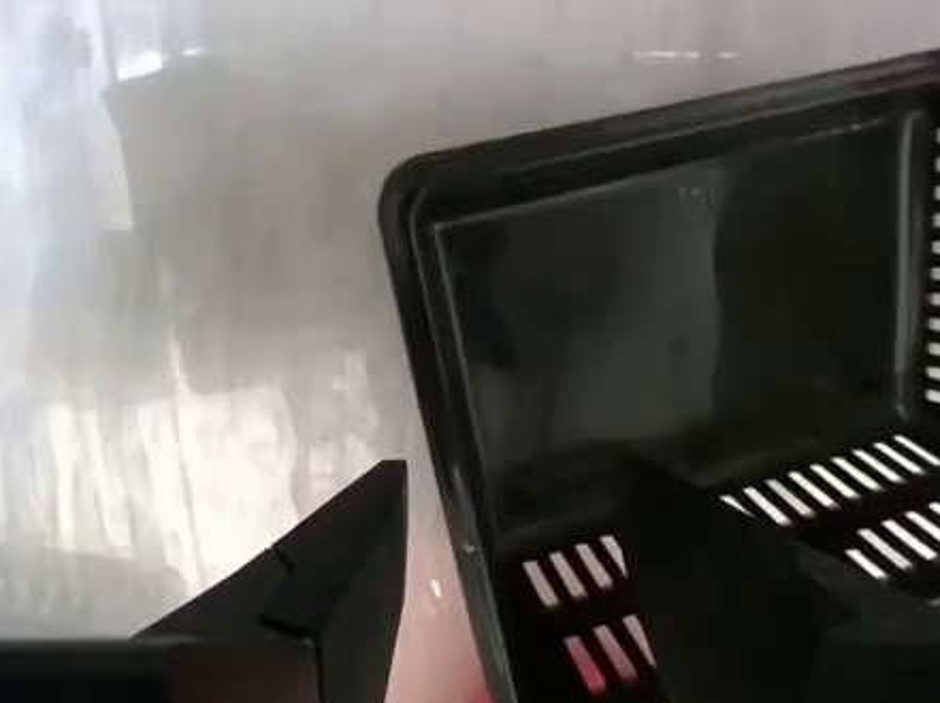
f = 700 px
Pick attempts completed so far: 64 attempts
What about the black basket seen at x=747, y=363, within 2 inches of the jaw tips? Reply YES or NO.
NO

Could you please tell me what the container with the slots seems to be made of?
Black plastic

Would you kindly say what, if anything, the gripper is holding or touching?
The gripper's jaws are open on either side of the black basket's edge, and it doesn't appear to be gripping anything.

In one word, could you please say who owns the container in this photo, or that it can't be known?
Unknown

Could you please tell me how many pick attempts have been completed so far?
So far, 64 attempts have been completed.

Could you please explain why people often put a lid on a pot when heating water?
A lid keeps heat and steam in, so the water boils sooner and less energy is used.

